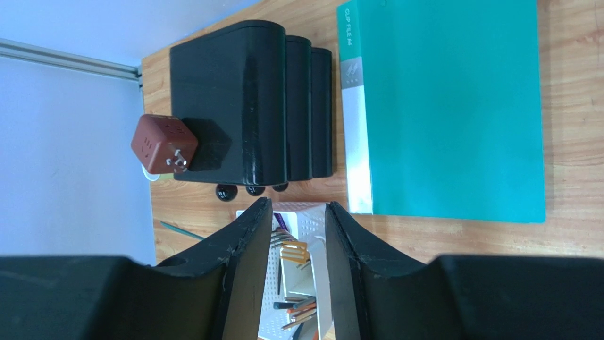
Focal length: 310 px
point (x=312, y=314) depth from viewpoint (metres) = 0.38
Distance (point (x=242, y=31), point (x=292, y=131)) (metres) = 0.13
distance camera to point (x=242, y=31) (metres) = 0.35
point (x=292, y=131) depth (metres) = 0.38
